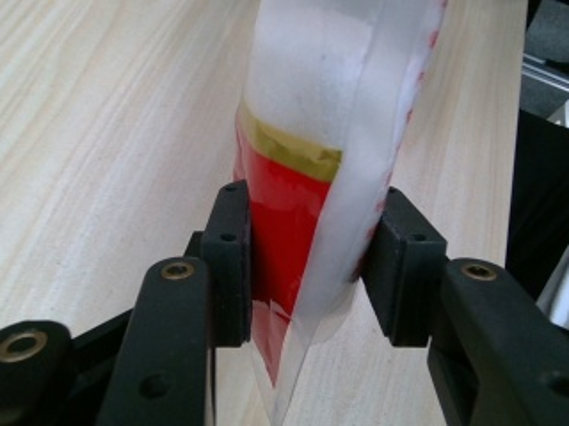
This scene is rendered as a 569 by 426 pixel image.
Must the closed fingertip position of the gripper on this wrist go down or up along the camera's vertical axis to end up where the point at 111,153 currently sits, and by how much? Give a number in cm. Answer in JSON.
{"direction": "up", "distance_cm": 2.5}

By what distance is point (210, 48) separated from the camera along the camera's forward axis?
22.9 cm

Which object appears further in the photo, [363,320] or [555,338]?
[363,320]

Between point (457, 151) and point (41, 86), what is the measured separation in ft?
0.768

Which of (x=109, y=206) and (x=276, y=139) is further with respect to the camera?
(x=109, y=206)

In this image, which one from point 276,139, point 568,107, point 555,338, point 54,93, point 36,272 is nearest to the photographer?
point 555,338

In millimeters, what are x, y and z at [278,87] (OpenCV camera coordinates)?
(-1, -25, 76)

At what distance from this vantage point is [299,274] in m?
0.086

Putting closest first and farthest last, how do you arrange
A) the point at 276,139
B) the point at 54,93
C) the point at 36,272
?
the point at 276,139 < the point at 36,272 < the point at 54,93

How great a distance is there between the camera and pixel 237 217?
9.0cm

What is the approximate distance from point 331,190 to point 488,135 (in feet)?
0.659

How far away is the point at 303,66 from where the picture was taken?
71mm

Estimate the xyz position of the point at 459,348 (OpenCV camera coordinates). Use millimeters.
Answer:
(33, 25, 72)

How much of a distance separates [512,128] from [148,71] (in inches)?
8.78

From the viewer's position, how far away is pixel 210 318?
0.065 metres

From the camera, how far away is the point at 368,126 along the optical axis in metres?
0.068

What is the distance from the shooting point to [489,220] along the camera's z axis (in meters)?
0.213

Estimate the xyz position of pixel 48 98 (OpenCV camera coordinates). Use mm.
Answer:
(-123, -60, 200)

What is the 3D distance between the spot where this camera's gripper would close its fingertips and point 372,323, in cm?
10.0

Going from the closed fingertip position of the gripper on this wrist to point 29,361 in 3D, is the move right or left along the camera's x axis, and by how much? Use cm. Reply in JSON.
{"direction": "left", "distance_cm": 4.1}

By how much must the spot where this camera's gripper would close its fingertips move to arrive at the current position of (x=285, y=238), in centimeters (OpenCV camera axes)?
(-0.4, 1.0, -2.2)

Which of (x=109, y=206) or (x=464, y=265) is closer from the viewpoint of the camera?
(x=464, y=265)

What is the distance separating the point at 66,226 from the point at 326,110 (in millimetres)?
153

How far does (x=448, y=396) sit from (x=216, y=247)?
53 millimetres

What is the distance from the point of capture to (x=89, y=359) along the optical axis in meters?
0.064

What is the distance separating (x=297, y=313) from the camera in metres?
0.090

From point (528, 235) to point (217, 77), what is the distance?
26.2 cm
